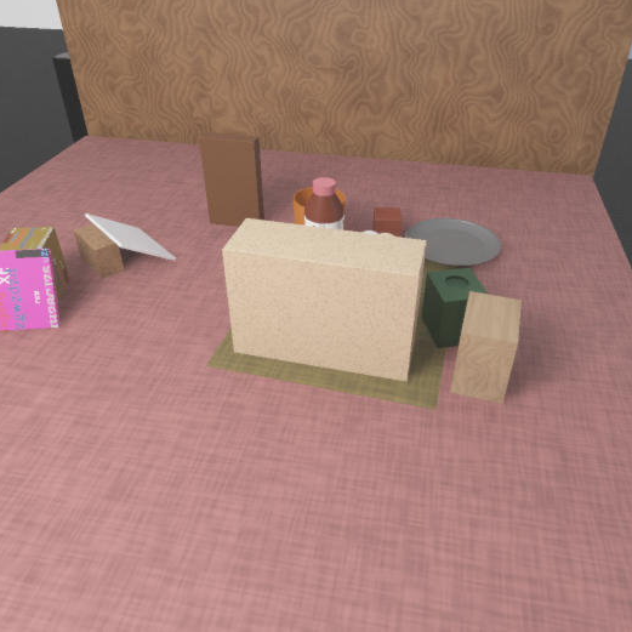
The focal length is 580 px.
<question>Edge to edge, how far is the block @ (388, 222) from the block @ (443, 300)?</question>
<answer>0.183 meters</answer>
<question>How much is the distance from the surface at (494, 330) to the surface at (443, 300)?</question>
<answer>0.082 meters</answer>
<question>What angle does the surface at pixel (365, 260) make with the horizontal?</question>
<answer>0 deg</answer>
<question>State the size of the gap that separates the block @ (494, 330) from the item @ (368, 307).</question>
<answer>0.048 meters</answer>
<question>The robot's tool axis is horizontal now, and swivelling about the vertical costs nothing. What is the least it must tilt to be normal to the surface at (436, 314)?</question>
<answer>1 deg</answer>
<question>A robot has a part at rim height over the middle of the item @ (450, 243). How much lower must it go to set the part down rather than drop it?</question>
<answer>0.008 meters</answer>
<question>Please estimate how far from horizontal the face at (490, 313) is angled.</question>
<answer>0 deg</answer>
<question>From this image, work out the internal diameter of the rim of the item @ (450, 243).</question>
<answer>0.134 meters</answer>
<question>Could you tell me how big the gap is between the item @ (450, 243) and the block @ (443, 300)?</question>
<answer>0.096 meters</answer>
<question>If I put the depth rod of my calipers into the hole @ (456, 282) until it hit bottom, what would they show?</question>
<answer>0.004 meters</answer>
